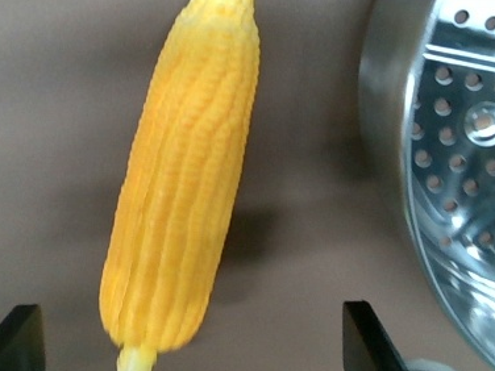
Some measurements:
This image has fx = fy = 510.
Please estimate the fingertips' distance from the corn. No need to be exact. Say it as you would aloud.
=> Sixty-two millimetres
